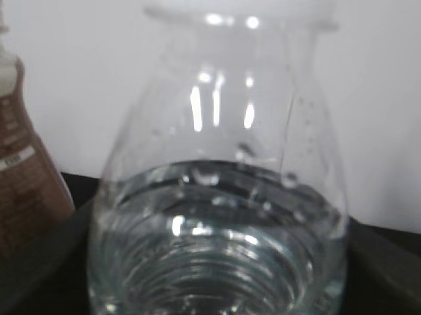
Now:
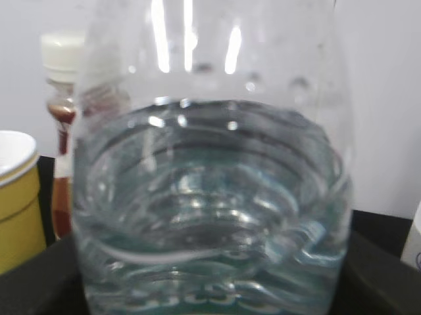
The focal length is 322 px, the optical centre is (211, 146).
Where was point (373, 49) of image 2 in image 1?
[360, 28]
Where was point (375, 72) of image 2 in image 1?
[361, 57]
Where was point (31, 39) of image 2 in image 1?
out of view
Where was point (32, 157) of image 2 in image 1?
out of view
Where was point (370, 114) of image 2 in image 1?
[352, 107]
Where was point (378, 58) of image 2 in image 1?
[365, 39]
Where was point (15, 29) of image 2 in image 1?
out of view
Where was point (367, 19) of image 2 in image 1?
out of view
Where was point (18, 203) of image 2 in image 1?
out of view
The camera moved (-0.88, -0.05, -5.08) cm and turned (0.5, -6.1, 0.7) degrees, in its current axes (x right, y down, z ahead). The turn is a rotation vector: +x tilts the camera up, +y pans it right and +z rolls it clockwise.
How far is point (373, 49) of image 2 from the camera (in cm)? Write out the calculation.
Same point in image 1: (360, 28)
Lens distortion: small
With the camera's turn undone = (360, 28) rotated by (-0.5, 6.1, -0.7) degrees = (402, 22)
Parallax in x = 402 - 373 = 29 px
Pixels from centre = 402 - 211 = 191 px
Depth = (focal length * move right - pixels from centre * move ahead) / parallax = (322 * (-0.88) - 191 * (-5.08)) / 29 = (-283.36 - (-970.28)) / 29 = 686.92 / 29 = 23.7 cm
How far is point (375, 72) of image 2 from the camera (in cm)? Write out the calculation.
Same point in image 1: (361, 57)
Lens distortion: small
With the camera's turn undone = (361, 57) rotated by (-0.5, 6.1, -0.7) degrees = (403, 53)
Parallax in x = 403 - 375 = 28 px
Pixels from centre = 403 - 211 = 192 px
Depth = (focal length * move right - pixels from centre * move ahead) / parallax = (322 * (-0.88) - 192 * (-5.08)) / 28 = (-283.36 - (-975.36)) / 28 = 692 / 28 = 24.7 cm
